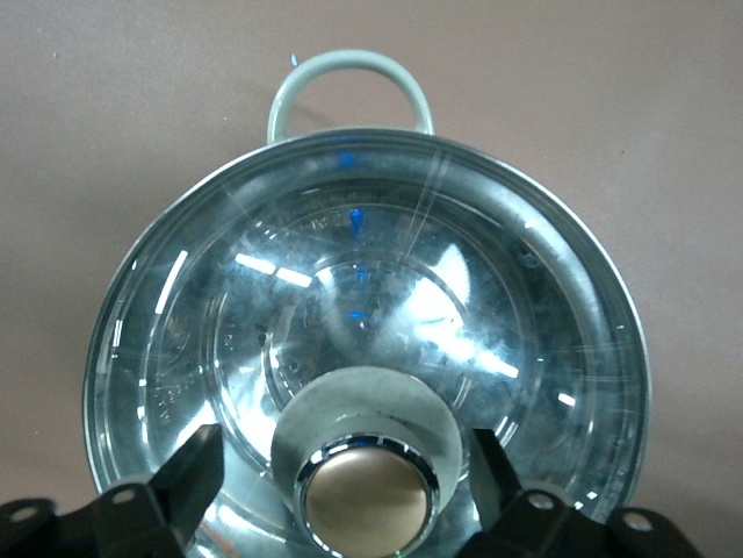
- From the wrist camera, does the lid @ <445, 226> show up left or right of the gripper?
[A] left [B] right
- B
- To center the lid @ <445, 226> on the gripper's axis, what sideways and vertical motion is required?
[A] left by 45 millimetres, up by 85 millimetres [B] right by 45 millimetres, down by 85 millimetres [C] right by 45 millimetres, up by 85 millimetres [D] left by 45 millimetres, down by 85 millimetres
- C
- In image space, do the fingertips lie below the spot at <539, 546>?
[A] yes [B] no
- B
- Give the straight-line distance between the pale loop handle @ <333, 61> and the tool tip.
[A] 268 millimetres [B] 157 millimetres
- B
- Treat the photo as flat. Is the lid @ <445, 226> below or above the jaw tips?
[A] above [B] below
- A
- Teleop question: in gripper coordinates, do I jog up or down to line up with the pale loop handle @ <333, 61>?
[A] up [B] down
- A
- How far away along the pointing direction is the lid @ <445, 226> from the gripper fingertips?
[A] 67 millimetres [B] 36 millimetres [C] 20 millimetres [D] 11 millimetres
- A
